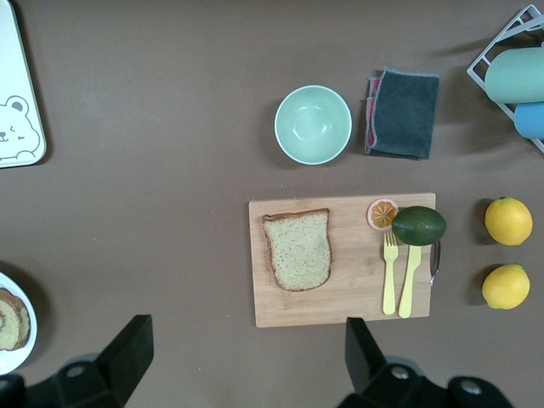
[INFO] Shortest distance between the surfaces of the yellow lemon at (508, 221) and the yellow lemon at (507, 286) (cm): 4.0
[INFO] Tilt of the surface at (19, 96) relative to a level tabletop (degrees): 1
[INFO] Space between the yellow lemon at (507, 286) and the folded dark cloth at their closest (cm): 24.2
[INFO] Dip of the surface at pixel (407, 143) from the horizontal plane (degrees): 11
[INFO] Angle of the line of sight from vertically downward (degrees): 10
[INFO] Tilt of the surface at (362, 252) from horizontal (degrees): 1
